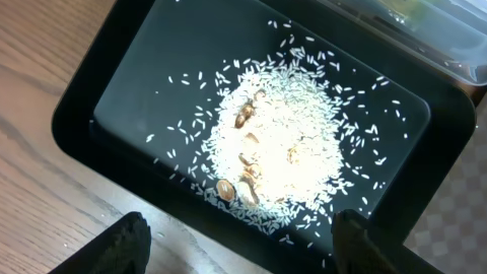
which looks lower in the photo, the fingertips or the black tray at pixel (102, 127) The fingertips.
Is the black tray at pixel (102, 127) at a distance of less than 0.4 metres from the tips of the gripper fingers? Yes.
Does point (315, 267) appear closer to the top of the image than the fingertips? No.
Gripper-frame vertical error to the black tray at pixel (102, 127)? Down: 0.061 metres.
